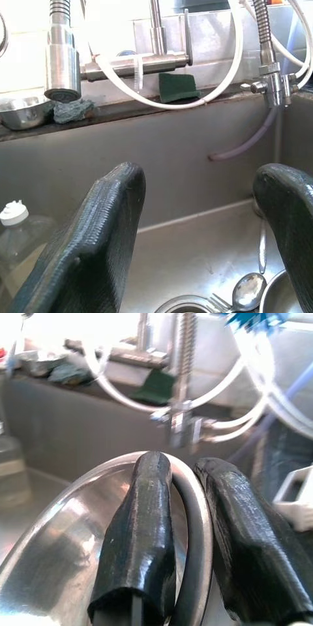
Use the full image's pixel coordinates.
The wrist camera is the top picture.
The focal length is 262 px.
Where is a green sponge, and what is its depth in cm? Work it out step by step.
Pixel: (177, 87)
Edges: (159, 88), (196, 88)
Span in pixels = 196 - 159 = 37 px
Real span ≈ 6.2 cm
Distance from the camera = focal length × real span / span in pixels = 262 × 6.2 / 37 = 43.9 cm
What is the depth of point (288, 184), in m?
0.079
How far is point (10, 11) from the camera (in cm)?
35.7
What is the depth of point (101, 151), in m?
0.398
